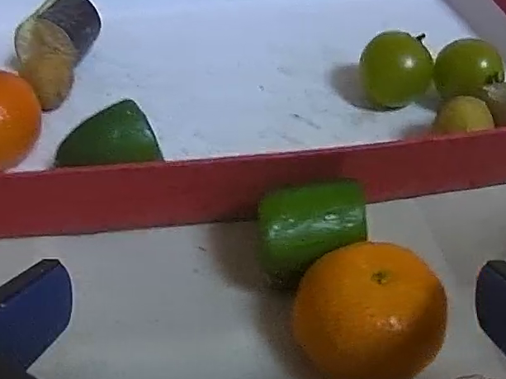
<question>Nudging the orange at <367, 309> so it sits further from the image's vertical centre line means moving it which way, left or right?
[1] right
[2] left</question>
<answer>[1]</answer>
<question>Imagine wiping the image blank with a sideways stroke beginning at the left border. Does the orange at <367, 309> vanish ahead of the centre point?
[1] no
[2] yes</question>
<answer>[1]</answer>
